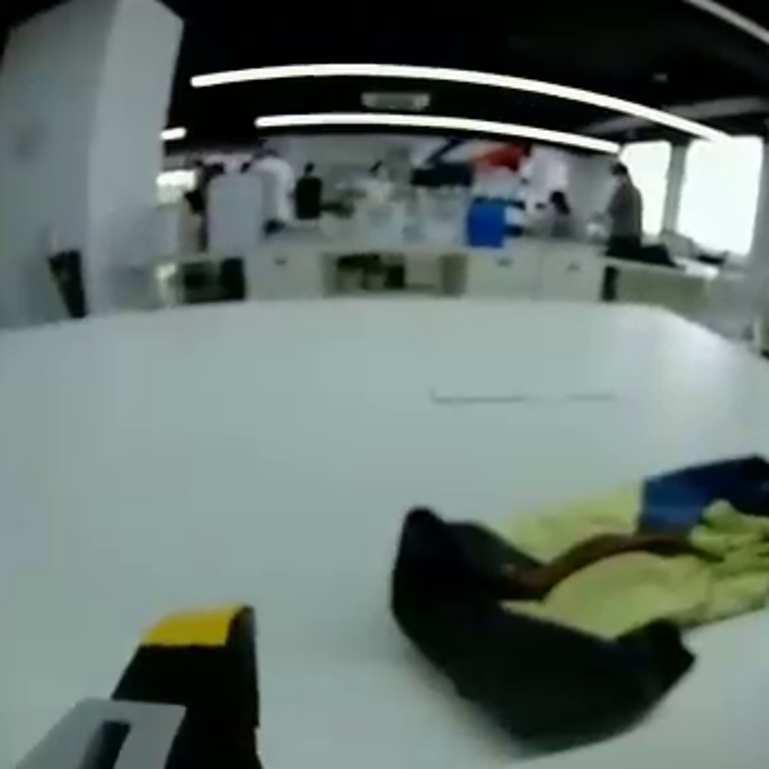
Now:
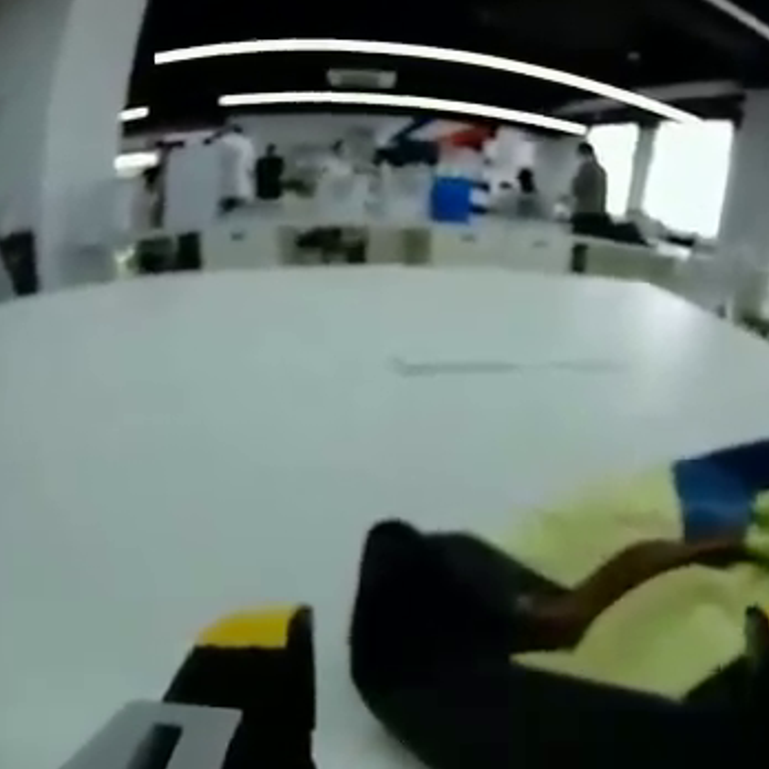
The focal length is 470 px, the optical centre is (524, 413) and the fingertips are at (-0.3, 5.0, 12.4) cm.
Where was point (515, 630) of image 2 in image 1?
[502, 586]
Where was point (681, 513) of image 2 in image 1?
[637, 516]
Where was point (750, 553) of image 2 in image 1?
[694, 547]
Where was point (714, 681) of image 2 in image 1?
[639, 631]
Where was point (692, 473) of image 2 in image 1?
[659, 487]
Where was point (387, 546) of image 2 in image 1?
[420, 526]
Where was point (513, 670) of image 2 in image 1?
[499, 612]
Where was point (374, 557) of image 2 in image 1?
[410, 533]
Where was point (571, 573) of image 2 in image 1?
[547, 552]
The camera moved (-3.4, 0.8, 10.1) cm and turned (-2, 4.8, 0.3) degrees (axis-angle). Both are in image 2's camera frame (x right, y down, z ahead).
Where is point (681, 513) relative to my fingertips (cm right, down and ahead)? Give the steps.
Match in image 1: (637, 516)
Lens distortion: small
Without the rotation = (637, 516) rotated by (2, -4.8, -0.3) degrees = (596, 497)
Parallax in x = 596 - 681 = -85 px
Pixels from centre = 596 - 524 = 72 px
Depth = (focal length * move right - pixels from centre * move ahead) / parallax = (470 * (-3.4) - 72 * 10.1) / (-85) = (-1598 - 727.2) / (-85) = -2325.2 / (-85) = 27.4 cm
Right of the camera ≈ 9.7 cm
Down from the camera ≈ 6.2 cm
Offset = (right, down, depth) - fingertips = (9.7, 6.2, 27.4) - (-0.3, 5.0, 12.4) = (10.0, 1.2, 15.0) cm
Between the fingers? no
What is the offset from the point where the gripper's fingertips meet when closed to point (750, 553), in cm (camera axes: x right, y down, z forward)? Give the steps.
Match in image 1: (694, 547)
Lens distortion: too large to triangulate
Depth by eye ≈ 25.0 cm
Right of the camera ≈ 13.5 cm
Down from the camera ≈ 8.4 cm
Offset = (right, down, depth) - fingertips = (13.5, 8.4, 25.0) - (-0.3, 5.0, 12.4) = (13.8, 3.4, 12.6) cm
Between the fingers? no
